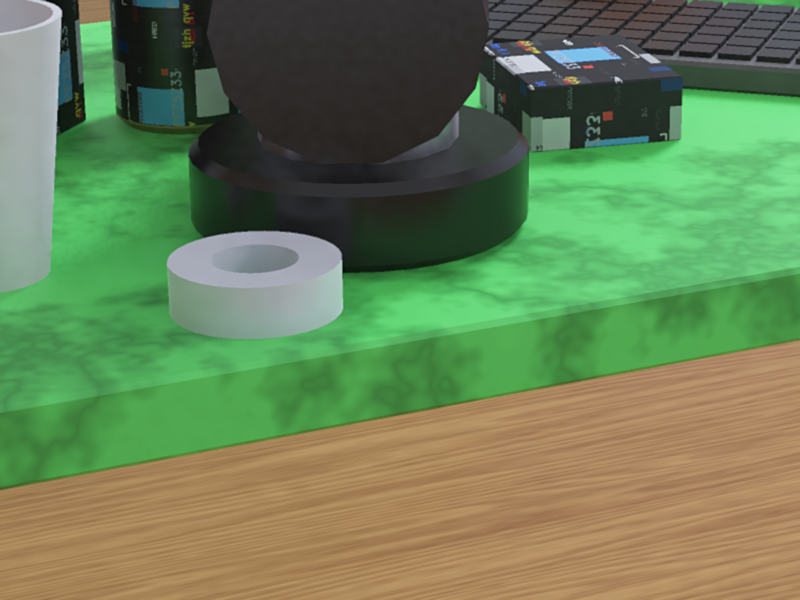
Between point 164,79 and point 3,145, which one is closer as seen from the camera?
point 3,145

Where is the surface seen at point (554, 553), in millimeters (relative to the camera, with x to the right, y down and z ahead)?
(172, 282, 2550)

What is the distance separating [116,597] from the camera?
2466 mm

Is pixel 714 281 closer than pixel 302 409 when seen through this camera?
No

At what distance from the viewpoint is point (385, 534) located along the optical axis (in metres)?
2.602

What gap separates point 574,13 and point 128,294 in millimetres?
422

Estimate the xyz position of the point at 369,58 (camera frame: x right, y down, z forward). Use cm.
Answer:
(-1.1, -8.9, 84.3)

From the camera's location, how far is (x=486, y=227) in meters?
0.875

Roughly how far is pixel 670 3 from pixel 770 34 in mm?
81

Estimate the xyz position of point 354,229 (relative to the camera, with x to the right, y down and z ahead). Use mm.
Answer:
(-17, -26, 853)

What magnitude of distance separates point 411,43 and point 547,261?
100 millimetres

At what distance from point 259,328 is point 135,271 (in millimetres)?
90

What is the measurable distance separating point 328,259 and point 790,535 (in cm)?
184.6

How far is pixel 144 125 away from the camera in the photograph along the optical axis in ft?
3.434

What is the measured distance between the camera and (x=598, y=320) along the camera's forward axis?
0.830m

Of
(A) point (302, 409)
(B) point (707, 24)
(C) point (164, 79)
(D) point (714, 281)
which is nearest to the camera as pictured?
(A) point (302, 409)

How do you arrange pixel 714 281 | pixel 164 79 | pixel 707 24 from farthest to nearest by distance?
pixel 707 24 > pixel 164 79 > pixel 714 281

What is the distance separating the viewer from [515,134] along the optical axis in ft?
2.988

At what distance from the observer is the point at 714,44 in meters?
1.125

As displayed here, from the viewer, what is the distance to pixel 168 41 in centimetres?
102.8

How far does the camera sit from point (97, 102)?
3.619 feet

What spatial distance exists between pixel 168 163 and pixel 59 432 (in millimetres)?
269
